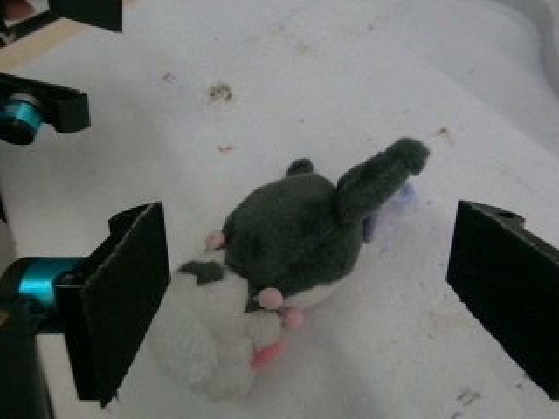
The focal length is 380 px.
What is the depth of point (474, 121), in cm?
22.8
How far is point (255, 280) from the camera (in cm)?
14.9
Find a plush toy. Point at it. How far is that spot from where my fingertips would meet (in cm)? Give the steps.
Where the fingertips would meet: at (298, 231), depth: about 11.2 cm
Plush toy: at (275, 262), depth: about 14.7 cm
Ahead = object depth - fingertip depth = 14.7 - 11.2 = 3.5 cm
Right of the fingertips: about -0.6 cm
Down from the fingertips: about 1.4 cm
Straight-line distance = sqrt(ahead^2 + right^2 + down^2) = sqrt(3.5^2 + (-0.6)^2 + 1.4^2) = 3.8 cm
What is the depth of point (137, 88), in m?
0.30
